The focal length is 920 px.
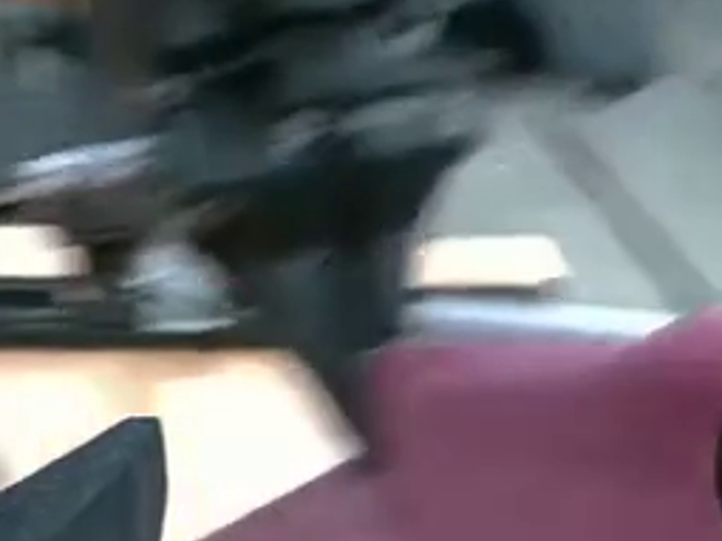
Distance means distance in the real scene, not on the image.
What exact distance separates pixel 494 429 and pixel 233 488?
43.2 cm

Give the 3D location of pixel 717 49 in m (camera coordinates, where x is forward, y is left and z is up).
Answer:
(4.872, -1.898, 1.169)

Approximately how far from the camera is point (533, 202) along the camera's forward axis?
10.060 ft

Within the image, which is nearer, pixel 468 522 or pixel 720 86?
pixel 468 522

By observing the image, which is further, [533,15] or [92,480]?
[533,15]

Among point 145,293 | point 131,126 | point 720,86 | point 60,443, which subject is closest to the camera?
point 131,126

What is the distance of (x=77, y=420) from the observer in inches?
24.67

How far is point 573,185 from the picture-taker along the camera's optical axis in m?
3.250

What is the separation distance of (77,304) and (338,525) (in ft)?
1.812

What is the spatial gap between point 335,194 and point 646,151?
361.6 cm

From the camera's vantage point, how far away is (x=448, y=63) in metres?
0.212

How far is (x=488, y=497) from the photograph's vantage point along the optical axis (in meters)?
0.183

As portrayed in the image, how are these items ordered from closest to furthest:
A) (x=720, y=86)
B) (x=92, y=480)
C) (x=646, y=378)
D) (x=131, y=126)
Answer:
(x=92, y=480), (x=646, y=378), (x=131, y=126), (x=720, y=86)

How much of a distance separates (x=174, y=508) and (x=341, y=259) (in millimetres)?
406

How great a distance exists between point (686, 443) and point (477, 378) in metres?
0.046

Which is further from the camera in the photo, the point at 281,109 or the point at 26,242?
the point at 26,242

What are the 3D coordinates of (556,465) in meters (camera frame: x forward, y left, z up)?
(0.176, -0.038, -0.038)

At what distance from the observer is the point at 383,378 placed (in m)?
0.207

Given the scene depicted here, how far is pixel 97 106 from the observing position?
195 mm

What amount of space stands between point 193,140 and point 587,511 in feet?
0.353

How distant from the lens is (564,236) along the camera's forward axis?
113.59 inches

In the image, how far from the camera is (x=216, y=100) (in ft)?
0.639

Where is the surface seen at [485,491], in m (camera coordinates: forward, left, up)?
(0.184, -0.025, -0.045)
